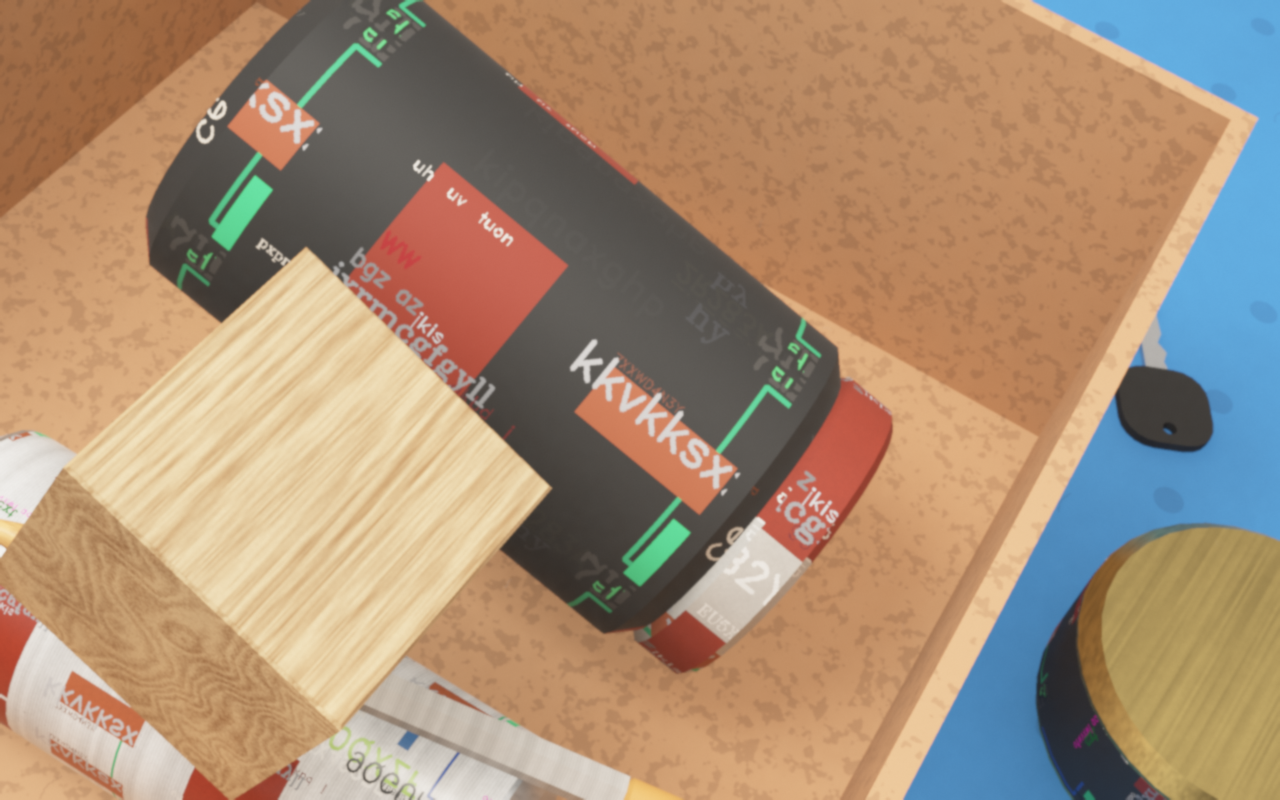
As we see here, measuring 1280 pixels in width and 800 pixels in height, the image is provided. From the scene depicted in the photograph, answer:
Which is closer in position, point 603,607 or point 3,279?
point 603,607

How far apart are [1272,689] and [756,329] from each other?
5.80 inches

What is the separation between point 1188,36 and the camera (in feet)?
2.10

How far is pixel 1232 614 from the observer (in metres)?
0.45

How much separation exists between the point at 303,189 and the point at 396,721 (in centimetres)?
10.5

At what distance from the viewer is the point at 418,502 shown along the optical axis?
0.33 metres

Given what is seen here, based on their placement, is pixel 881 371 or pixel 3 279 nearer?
pixel 3 279

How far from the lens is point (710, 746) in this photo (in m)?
0.44

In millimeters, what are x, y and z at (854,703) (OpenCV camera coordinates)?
(50, 70, 454)

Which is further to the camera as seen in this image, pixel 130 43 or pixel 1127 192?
pixel 130 43

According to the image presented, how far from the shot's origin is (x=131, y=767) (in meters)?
0.37

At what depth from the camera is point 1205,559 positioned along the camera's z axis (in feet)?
1.51

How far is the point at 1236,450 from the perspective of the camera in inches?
20.93

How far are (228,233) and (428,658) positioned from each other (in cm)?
10.9

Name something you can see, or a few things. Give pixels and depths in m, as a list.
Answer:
- jar (536,315): 0.388 m
- block (269,528): 0.313 m

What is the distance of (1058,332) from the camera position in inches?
19.26

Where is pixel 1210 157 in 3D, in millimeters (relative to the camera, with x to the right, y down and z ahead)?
(122, -52, 418)

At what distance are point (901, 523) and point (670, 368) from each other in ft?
0.39
